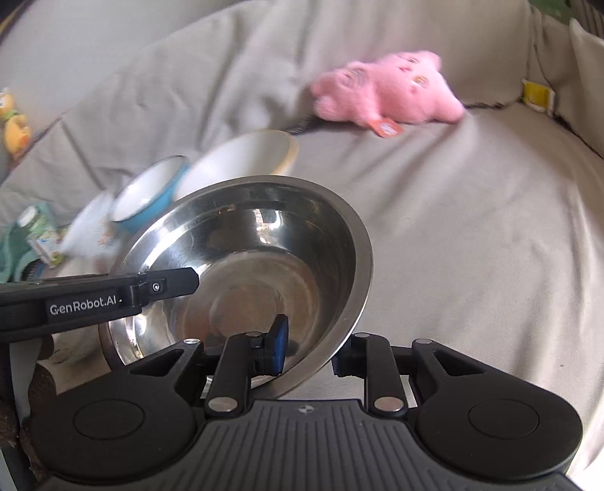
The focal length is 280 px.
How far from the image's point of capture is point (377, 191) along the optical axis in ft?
0.98

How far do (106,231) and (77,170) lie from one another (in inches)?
13.31

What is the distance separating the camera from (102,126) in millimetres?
437

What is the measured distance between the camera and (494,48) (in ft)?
1.16

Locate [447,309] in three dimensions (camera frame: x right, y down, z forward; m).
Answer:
(0.111, 0.043, 0.200)

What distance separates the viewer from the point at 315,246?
15.9cm

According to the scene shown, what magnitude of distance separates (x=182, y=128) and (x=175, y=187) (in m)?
0.24

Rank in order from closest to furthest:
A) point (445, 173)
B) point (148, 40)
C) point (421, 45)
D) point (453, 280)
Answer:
point (453, 280)
point (445, 173)
point (421, 45)
point (148, 40)

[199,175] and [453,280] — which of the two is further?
[199,175]

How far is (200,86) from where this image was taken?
1.376 feet

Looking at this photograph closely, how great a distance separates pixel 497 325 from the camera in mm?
178

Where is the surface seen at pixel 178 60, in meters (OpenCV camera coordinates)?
(-0.231, -0.351, 0.381)

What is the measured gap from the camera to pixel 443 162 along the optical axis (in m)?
0.29

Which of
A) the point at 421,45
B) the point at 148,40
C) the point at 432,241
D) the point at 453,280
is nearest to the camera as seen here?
the point at 453,280

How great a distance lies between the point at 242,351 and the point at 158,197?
29.1 cm

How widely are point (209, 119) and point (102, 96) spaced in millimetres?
255

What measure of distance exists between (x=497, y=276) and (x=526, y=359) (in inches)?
3.03

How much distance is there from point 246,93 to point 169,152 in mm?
203

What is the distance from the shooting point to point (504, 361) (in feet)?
0.52

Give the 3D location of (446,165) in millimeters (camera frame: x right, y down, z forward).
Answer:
(165, -106, 293)

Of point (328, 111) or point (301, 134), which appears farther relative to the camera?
point (301, 134)

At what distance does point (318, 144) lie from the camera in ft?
1.33

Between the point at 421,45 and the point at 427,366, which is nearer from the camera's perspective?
the point at 427,366
